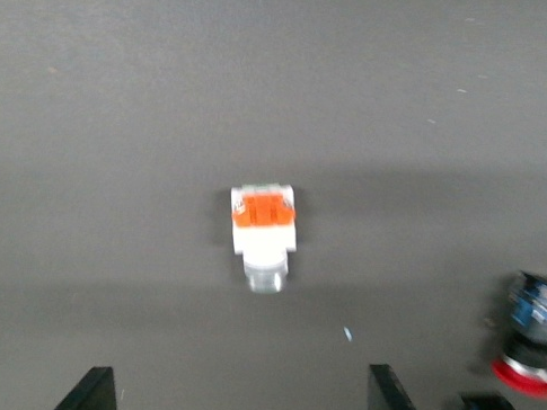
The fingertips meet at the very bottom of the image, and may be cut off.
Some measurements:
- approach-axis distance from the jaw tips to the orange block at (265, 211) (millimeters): 93
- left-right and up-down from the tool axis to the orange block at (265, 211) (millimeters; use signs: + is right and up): (7, 65)
